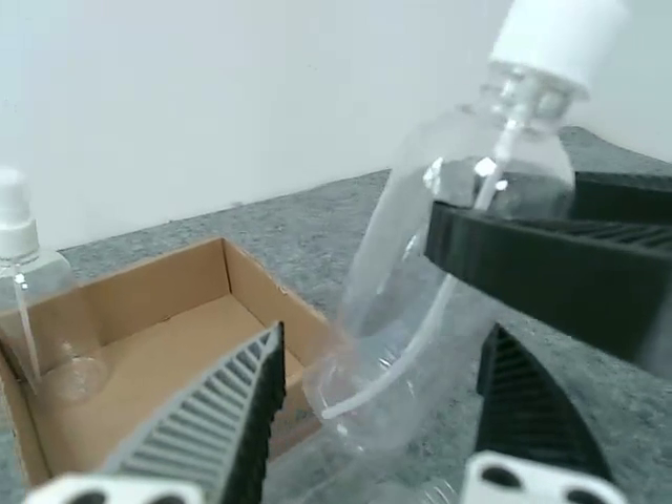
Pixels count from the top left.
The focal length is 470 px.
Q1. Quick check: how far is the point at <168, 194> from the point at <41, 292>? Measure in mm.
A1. 233 mm

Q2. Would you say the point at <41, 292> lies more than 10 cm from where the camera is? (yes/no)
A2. yes

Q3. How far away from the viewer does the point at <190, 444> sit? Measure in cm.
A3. 8.4 cm

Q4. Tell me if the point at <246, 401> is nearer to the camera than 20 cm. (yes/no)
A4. yes

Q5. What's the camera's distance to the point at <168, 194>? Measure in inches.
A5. 18.8 in

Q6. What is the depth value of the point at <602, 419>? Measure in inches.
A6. 11.2 in

